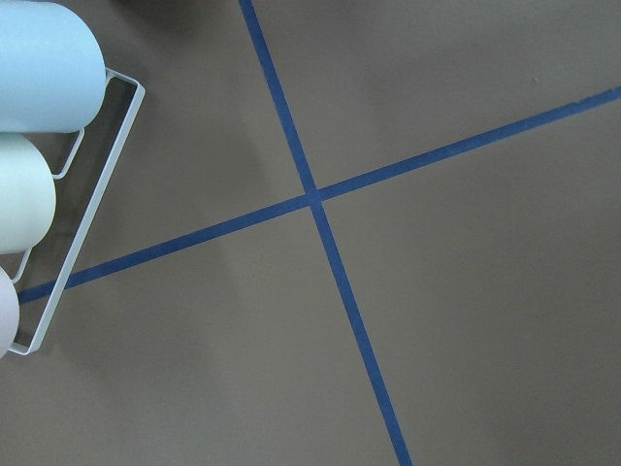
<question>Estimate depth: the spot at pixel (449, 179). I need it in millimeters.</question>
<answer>Roughly 375 mm from the viewpoint.</answer>
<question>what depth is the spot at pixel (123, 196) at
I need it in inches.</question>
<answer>Around 14.4 in.</answer>
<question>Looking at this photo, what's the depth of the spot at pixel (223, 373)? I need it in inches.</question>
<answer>It's roughly 14.4 in from the lens.</answer>
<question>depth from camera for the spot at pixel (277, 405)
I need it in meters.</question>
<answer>About 0.368 m from the camera.</answer>
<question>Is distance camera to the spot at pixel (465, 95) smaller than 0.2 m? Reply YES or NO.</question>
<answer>NO</answer>
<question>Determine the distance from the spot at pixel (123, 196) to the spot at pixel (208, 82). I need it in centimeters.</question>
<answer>Estimated: 11.6 cm.</answer>
